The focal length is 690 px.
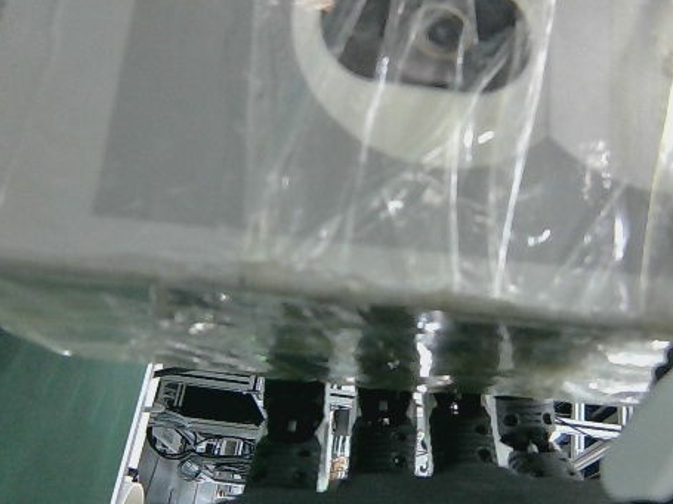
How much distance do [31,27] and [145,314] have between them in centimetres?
4.5

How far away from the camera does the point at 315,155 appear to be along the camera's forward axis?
99 mm

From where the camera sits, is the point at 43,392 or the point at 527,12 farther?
the point at 43,392

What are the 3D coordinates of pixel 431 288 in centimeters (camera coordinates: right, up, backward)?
(1.3, -0.5, -9.5)

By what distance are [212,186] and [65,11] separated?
3.3 cm

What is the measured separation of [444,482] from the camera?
0.110 metres

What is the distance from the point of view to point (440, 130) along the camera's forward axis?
0.102m

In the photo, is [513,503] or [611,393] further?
[611,393]

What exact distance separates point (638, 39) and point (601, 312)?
0.141ft

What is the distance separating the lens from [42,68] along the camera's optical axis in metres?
0.100

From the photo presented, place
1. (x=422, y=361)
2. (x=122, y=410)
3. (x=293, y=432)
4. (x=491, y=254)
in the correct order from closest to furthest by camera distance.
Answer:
(x=491, y=254) → (x=422, y=361) → (x=293, y=432) → (x=122, y=410)

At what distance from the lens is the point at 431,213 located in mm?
98

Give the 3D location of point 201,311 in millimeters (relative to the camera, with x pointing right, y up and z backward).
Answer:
(-21, -9, -108)

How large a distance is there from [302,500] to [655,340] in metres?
0.058

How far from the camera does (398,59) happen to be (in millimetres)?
106

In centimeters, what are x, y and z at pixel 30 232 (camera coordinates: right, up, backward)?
(-4.1, 0.2, -9.6)

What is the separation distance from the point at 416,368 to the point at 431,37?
0.239 ft

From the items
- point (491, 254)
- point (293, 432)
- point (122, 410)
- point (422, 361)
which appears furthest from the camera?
point (122, 410)

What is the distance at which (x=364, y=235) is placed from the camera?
0.097 metres

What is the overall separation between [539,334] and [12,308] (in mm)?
83

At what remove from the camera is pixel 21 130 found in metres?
0.098

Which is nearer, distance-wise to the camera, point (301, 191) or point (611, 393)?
point (301, 191)

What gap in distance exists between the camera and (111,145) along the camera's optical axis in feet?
0.323
